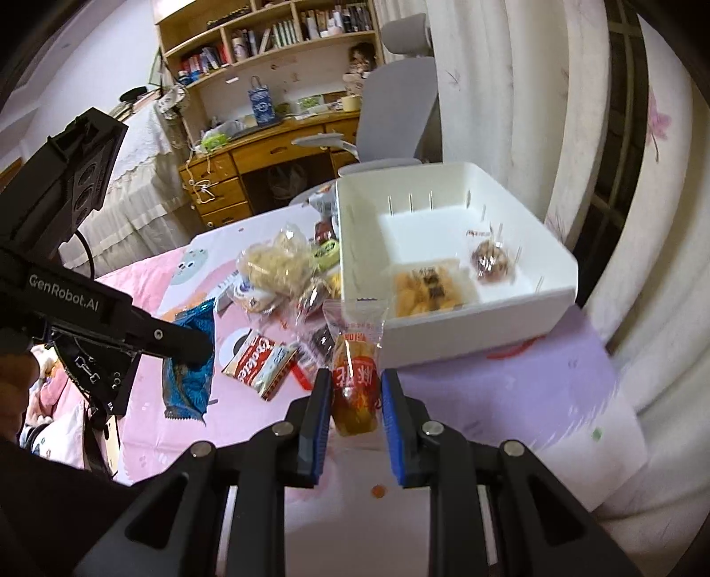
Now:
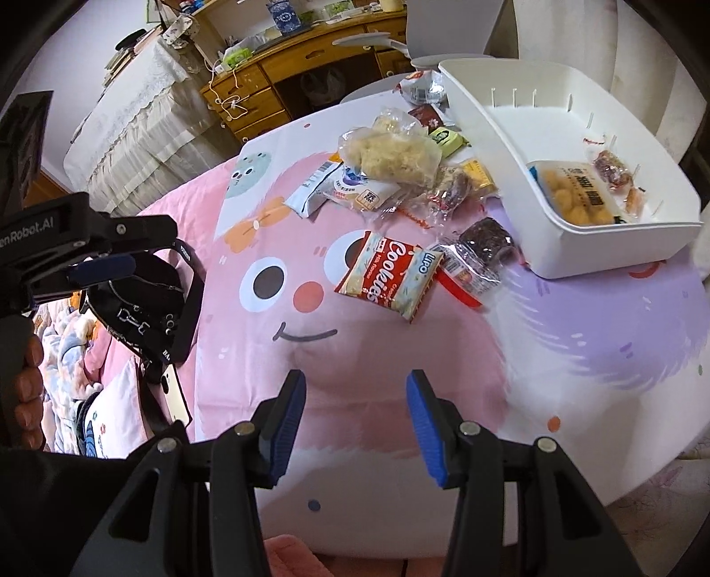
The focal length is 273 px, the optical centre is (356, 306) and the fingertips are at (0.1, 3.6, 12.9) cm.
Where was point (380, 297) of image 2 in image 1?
[245, 378]
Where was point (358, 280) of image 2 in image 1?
[234, 365]
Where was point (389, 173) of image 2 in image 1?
[268, 284]
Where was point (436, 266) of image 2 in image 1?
[289, 359]
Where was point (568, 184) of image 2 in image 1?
[414, 284]
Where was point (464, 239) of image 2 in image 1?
[315, 338]
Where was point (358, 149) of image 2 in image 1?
[249, 263]
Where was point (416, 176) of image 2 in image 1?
[285, 288]
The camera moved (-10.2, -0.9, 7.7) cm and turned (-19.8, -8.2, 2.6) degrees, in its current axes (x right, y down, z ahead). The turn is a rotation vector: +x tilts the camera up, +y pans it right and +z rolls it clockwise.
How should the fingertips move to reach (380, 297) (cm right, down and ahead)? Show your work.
Match in image 1: (245, 378)
Lens distortion: too large to triangulate
Depth ≈ 23.3 cm
Right of the camera = (x − centre x) × depth ÷ focal length = (380 − 356) × 23.3 ÷ 273 = 2.0 cm
Down from the camera = (y − centre y) × depth ÷ focal length = (297 − 306) × 23.3 ÷ 273 = -0.8 cm
Offset = (right, down, depth) − fingertips = (2.0, -0.8, 23.3) − (0.1, 3.6, 12.9) = (1.9, -4.4, 10.4) cm
Between the fingers? no
